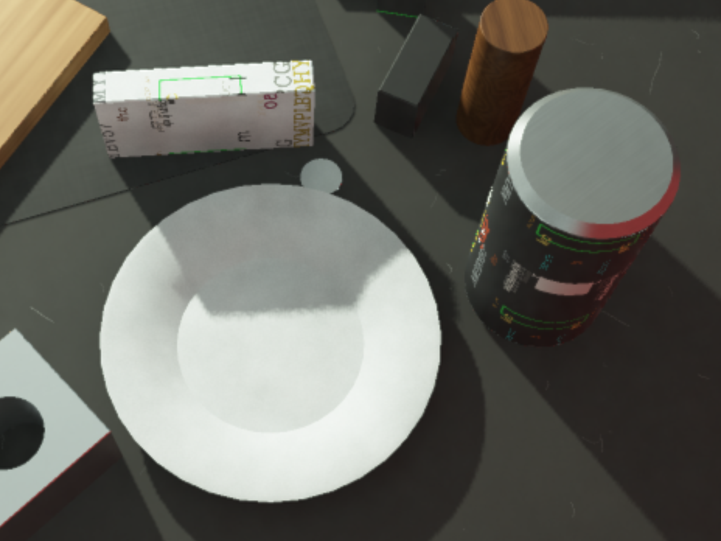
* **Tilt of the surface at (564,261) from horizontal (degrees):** 90
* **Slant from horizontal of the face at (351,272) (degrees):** 27
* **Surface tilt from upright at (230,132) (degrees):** 0
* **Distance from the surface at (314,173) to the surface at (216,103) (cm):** 6
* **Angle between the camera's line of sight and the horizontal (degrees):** 65
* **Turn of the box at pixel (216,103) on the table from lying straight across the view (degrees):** 5
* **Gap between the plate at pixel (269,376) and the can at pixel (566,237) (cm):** 2
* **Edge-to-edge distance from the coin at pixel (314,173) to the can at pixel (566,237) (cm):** 7
